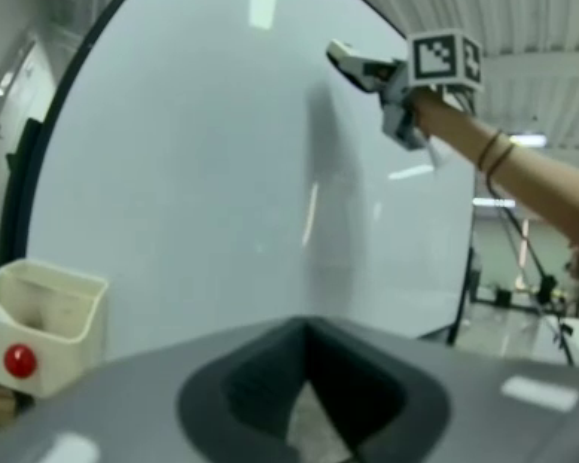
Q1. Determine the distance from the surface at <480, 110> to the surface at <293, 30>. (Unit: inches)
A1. 121.2in

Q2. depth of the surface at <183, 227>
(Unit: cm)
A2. 28.4cm

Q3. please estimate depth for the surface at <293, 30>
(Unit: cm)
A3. 32.2cm

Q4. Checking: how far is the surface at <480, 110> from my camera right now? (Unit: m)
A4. 1.981m

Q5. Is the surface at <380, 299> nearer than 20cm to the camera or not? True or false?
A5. False

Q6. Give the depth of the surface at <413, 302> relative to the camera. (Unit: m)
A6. 0.558m

